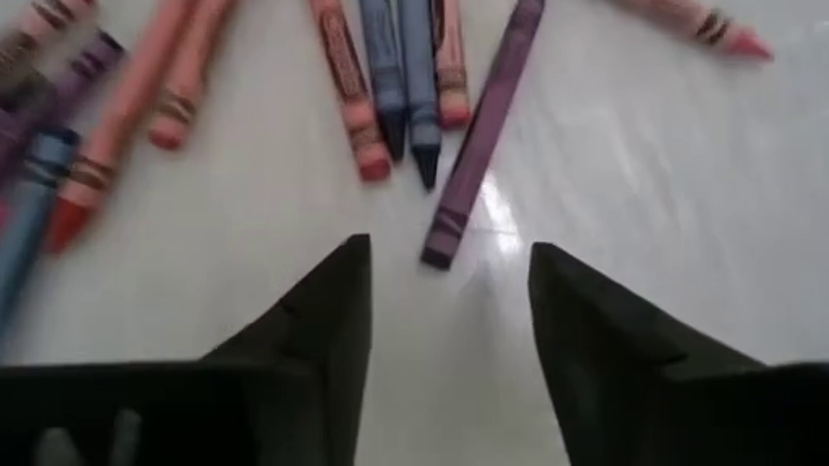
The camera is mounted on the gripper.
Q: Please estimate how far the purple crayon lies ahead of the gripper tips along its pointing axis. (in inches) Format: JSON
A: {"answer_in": 1.9}
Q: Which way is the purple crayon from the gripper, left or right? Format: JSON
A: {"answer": "right"}
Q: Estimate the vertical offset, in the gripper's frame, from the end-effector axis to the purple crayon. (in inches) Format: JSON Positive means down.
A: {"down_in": -0.6}
